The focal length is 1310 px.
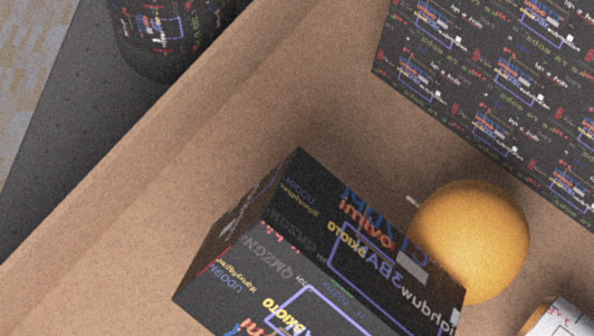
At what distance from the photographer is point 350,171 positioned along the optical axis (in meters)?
0.777

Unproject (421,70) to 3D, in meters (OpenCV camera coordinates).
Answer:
(0.072, -0.056, 0.754)

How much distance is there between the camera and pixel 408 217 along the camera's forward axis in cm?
76.6

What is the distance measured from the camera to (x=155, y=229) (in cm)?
76.4

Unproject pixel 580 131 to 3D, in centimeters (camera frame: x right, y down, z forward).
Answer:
(15.0, -2.0, 69.6)

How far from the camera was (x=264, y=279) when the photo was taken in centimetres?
63.7

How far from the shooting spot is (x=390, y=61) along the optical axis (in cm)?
76.9

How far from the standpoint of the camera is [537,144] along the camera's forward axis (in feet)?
2.390

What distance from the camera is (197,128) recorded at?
78.1cm

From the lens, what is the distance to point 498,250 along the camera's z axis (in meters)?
0.692

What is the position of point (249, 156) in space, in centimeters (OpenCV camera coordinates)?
(-2.8, -0.7, 78.1)

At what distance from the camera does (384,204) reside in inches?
30.29
